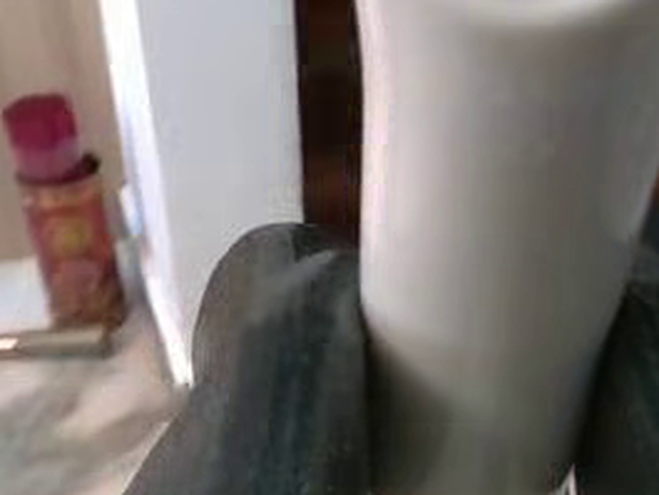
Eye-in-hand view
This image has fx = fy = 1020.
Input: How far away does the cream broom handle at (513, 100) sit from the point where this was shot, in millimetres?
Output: ~60 millimeters.
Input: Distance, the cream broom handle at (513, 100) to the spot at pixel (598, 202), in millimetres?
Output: ~10 millimeters.
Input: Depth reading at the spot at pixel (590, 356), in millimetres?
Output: ~76 millimeters.
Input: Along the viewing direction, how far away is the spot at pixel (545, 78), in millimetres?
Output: ~59 millimeters.
